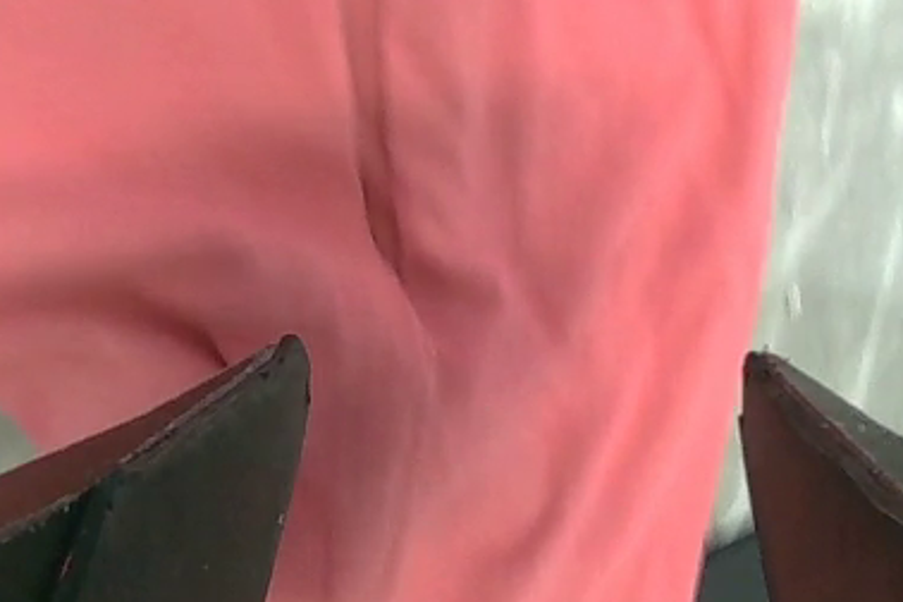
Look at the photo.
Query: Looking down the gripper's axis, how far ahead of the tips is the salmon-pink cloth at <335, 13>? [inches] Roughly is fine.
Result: 4 in
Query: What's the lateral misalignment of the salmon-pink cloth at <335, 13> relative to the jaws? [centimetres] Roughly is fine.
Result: 5 cm left
